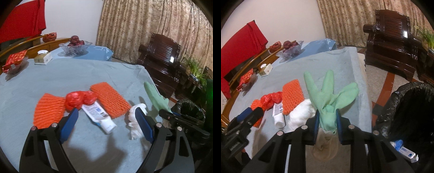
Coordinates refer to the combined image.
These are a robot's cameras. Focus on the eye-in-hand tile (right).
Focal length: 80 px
Taking 1000 millimeters as the threshold, is the spot at (x=310, y=44) beyond it from the camera? Answer yes or no.
No.
Range to the spot at (x=265, y=121) (millimeters)? Answer in a sentence.
The camera is separated from the spot at (x=265, y=121) by 200 millimeters.
Could you estimate how far the spot at (x=278, y=42) is from the camera (millimeters)? Answer in a sentence.
The spot at (x=278, y=42) sits 1086 millimeters from the camera.
Need the camera-distance difference: the spot at (x=341, y=21) minus the spot at (x=269, y=132). Use millimeters. Answer in a sentence.
The spot at (x=341, y=21) sits deeper in the scene than the spot at (x=269, y=132), by 1338 millimeters.
Compute the depth of the spot at (x=268, y=51) in camera coordinates. Use millimeters. Answer in a sentence.
The camera is separated from the spot at (x=268, y=51) by 1217 millimeters.
the depth at the spot at (x=257, y=94) (millimeters)? Answer in a sentence.
Along the camera's viewing axis, the spot at (x=257, y=94) is 343 millimeters out.
